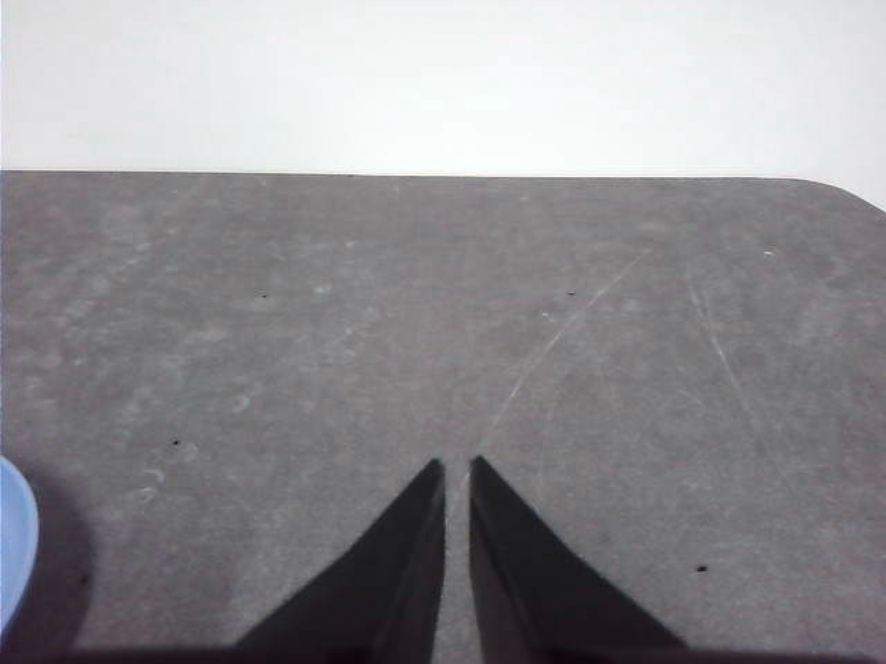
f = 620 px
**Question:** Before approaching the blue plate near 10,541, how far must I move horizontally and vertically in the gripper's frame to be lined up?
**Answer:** 0.173 m left, 0.092 m down

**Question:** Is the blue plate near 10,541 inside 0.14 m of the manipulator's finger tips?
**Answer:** No

